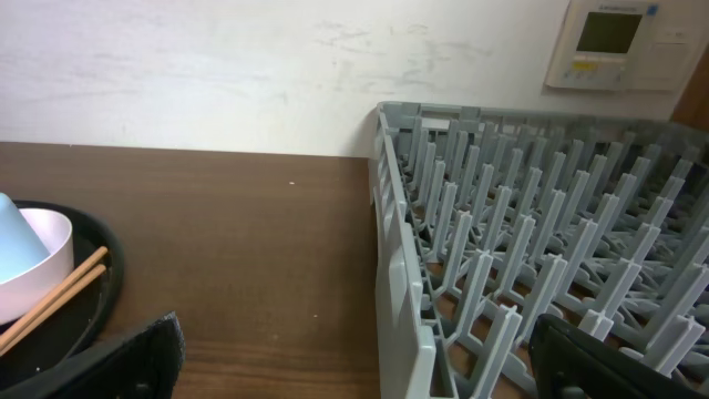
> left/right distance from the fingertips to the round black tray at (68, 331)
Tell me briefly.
Estimate: 0.226 metres left.
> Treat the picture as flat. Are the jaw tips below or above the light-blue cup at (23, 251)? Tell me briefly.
In the picture, the jaw tips are below the light-blue cup at (23, 251).
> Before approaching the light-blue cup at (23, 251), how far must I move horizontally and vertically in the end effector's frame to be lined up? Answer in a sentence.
To center the light-blue cup at (23, 251) on the tool axis, the gripper moves 0.270 metres left and 0.090 metres down.
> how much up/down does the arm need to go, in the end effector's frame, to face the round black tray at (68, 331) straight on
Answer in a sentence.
Move 0.143 metres down.
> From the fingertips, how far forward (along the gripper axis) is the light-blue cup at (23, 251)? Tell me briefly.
Around 0.174 metres to go.
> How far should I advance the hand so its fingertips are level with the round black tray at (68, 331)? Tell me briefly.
0.139 metres from the fingertips.
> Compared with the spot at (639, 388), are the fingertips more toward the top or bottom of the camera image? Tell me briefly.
The fingertips are closer to the top edge than the spot at (639, 388).
